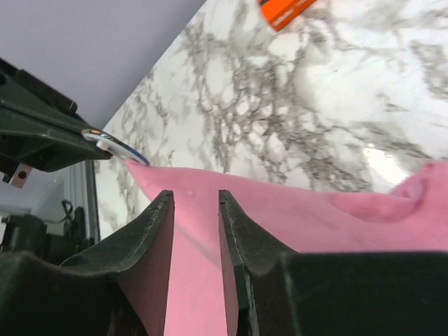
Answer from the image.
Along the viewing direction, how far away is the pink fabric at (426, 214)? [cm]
24.9 cm
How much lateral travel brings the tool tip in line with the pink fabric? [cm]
17.4 cm to the right
